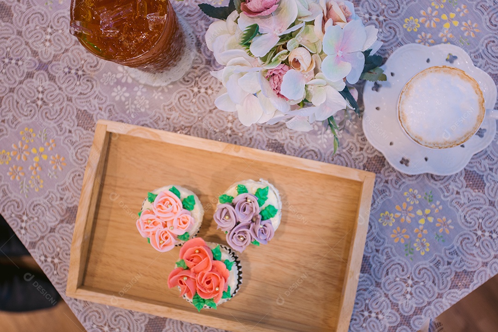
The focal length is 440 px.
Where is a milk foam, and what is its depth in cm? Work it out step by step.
Pixel: (441, 107)
Opposite edges: (400, 116), (483, 97)
Span in pixels = √((483 − 400)² + (116 − 97)²) = 85 px
Physical span ≈ 8.5 cm
Distance = focal length × physical span ÷ span in pixels = 440 × 8.5 ÷ 85 = 44.0 cm
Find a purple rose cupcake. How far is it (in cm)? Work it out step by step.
Pixel: (249, 213)
Opposite edges: (228, 245), (269, 182)
Span in pixels = √((269 − 228)² + (245 − 182)²) = 75 px
Physical span ≈ 7.4 cm
Distance = focal length × physical span ÷ span in pixels = 440 × 7.4 ÷ 75 = 43.4 cm
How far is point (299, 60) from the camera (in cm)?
30.0
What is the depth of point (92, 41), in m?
0.40
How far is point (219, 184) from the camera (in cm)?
47.6
